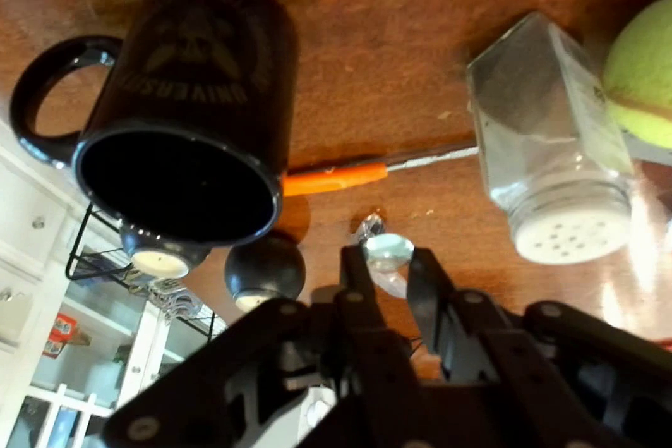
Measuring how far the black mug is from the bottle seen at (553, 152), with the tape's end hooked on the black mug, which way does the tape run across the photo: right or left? right
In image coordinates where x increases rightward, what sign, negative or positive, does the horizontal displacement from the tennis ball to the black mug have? negative
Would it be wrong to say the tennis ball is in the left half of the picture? yes
